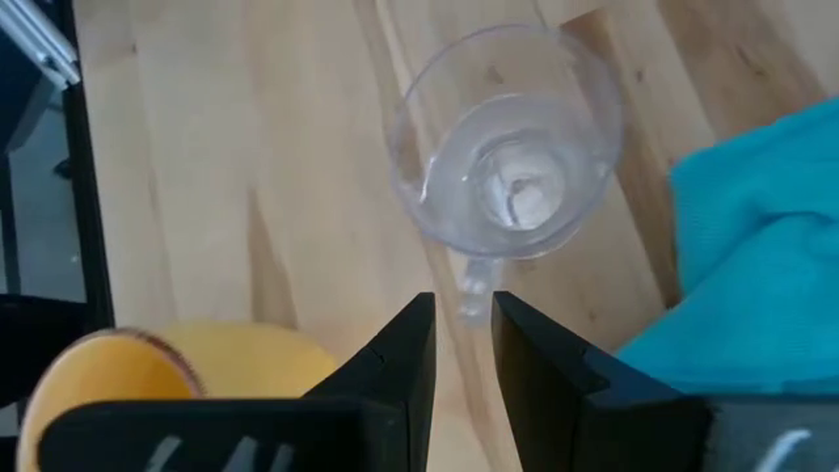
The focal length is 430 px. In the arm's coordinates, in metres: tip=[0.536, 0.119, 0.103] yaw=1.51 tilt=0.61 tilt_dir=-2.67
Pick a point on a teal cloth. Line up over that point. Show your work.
Teal cloth: pixel (747, 338)
Where the gripper would land: (520, 307)
Error right in the image ≈ 0.087 m
Error up in the image ≈ -0.011 m
Image right, in the arm's axes = (cos(yaw), sin(yaw)) = (cos(1.51), sin(1.51)) = (0.061, 0.998)
Image up, in the arm's axes = (-sin(yaw), cos(yaw)) = (-0.998, 0.061)
Move = error right · image right + error up · image up = 0.087 · (0.061, 0.998) + (-0.011) · (-0.998, 0.061) = (0.016, 0.086) m
Goal = tip + move = (0.536, 0.119) + (0.016, 0.086) = (0.552, 0.205) m
Distance to move = √(0.016² + 0.086²) = 0.087 m
Lined up already (within 0.02 m)? 0.087 ≥ 0.02, so no
